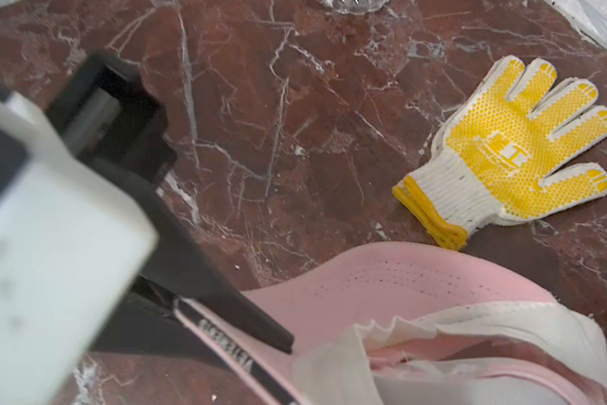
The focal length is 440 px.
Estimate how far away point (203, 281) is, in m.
0.14
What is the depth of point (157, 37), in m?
0.50
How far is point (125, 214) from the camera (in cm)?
6.5
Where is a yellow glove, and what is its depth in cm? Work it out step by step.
Pixel: (517, 131)
Endpoints: (455, 112), (566, 208)
Size in the image = sqrt((566 - 455)**2 + (208 - 112)**2) = 147 px
Real size ~ 13.3 cm
Distance from the camera = focal length * real size / size in the image = 440 * 13.3 / 147 = 39.8 cm
